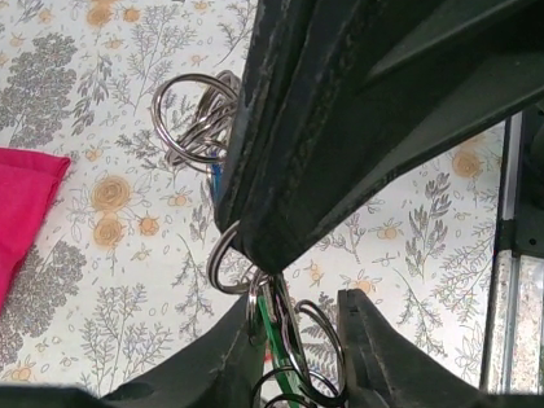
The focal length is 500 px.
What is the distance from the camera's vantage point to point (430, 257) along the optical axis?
0.442 metres

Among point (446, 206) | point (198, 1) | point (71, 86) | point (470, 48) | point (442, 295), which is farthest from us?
point (198, 1)

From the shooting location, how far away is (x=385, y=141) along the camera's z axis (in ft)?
0.298

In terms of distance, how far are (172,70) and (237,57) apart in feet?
0.236

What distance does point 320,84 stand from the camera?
0.072 metres

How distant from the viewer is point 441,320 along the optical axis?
1.364 ft

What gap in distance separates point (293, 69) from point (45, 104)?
556 mm

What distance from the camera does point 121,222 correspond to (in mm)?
493

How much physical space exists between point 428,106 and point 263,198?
0.037m

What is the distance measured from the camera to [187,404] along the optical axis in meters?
0.064

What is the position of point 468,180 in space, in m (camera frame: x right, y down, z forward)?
(0.188, -0.022, 0.471)

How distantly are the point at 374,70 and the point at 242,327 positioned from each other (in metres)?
0.061

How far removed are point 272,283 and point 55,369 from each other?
38.3 centimetres

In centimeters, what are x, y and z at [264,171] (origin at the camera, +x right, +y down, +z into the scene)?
(-0.1, -0.5, 8.2)

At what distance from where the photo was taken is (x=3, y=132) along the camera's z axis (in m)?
0.557

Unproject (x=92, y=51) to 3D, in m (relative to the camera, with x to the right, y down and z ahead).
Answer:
(-0.201, -0.172, 0.595)

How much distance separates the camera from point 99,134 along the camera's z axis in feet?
1.778

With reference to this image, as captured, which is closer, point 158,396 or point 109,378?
point 158,396

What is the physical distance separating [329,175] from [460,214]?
40.6 cm

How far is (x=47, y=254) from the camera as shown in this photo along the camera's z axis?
1.597 feet

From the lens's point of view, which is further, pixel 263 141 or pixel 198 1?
pixel 198 1

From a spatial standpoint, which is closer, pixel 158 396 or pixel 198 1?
pixel 158 396

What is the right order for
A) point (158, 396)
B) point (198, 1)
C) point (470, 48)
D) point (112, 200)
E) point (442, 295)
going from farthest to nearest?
point (198, 1), point (112, 200), point (442, 295), point (470, 48), point (158, 396)
